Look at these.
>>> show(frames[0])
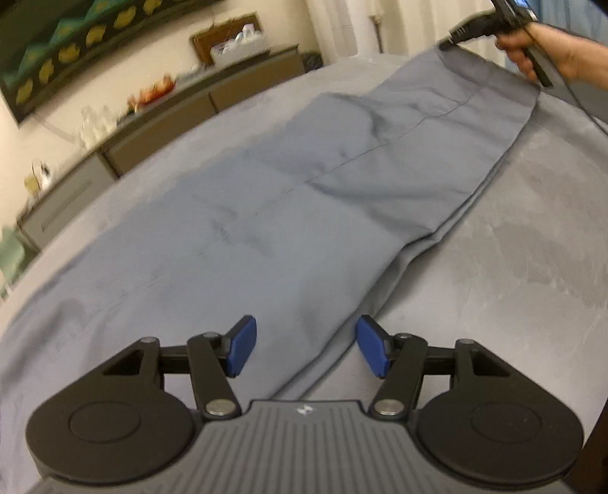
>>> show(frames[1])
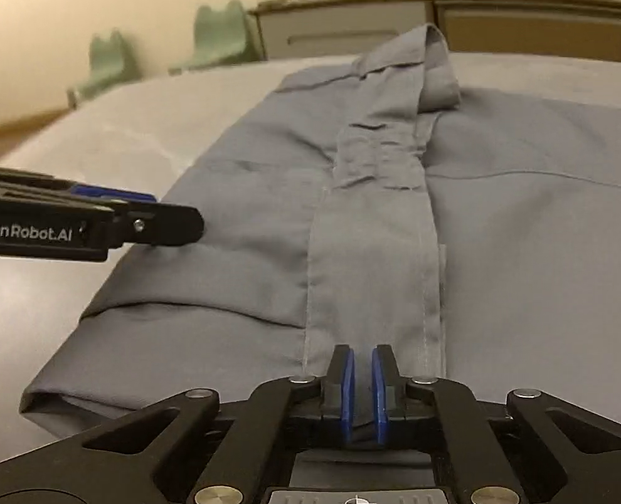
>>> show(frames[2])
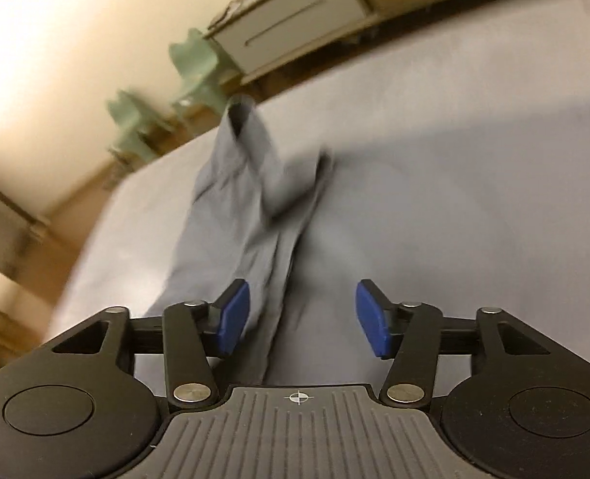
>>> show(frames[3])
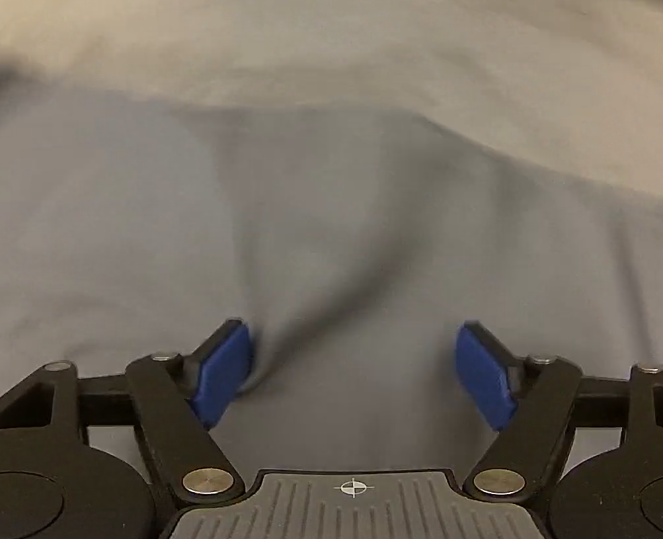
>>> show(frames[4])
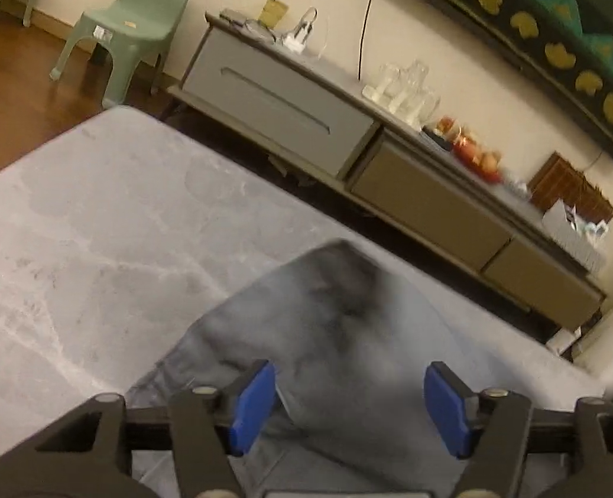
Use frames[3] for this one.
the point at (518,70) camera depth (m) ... 0.277
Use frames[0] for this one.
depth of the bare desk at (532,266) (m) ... 0.160
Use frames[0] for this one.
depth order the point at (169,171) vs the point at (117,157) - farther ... point at (117,157)
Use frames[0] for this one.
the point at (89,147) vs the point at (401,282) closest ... point at (401,282)
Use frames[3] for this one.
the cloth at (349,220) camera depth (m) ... 0.215
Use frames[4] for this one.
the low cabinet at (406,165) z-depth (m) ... 1.331
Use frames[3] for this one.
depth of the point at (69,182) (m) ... 0.239
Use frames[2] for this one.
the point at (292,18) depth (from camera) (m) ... 1.145
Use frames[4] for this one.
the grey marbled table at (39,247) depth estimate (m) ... 0.265
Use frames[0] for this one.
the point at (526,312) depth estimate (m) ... 0.143
